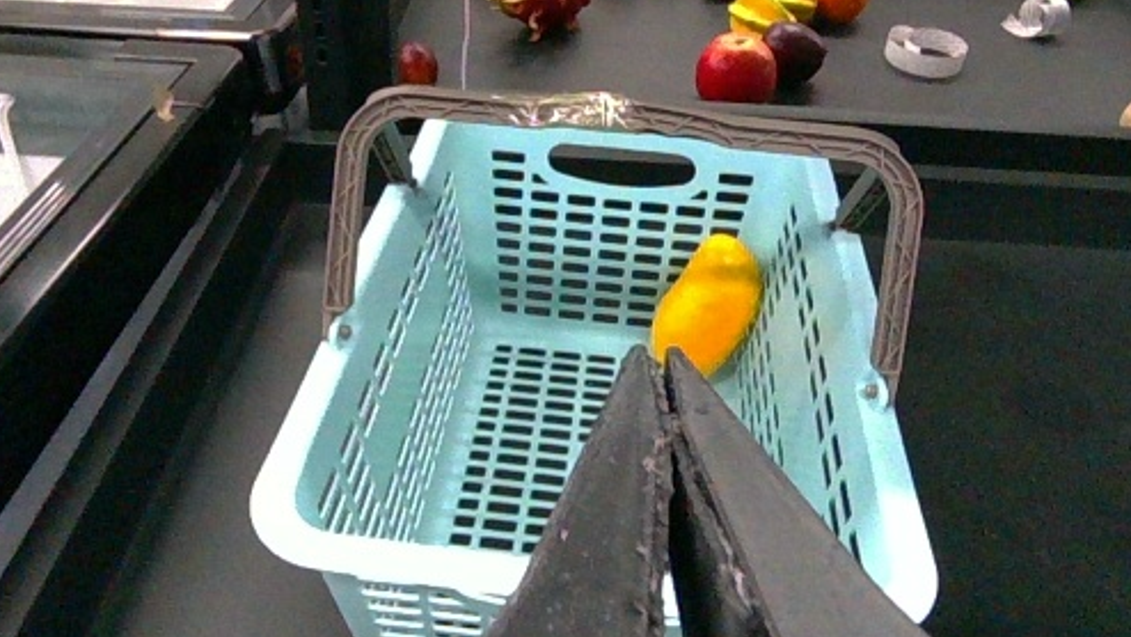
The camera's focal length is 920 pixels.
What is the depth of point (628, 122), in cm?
44.6
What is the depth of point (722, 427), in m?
0.09
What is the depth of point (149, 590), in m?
0.56
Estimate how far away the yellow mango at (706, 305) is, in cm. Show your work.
Actual size ≈ 6.1 cm
Endpoints: (676, 285), (745, 331)
Apparent size = √((745 − 676)² + (331 − 285)²) = 83 px
Distance = focal length × actual size ÷ apparent size = 920 × 6.1 ÷ 83 = 67.6 cm
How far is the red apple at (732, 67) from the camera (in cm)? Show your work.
Actual size ≈ 9.5 cm
Endpoints: (697, 67), (777, 67)
Apparent size = 777 − 697 = 80 px
Distance = focal length × actual size ÷ apparent size = 920 × 9.5 ÷ 80 = 109.2 cm
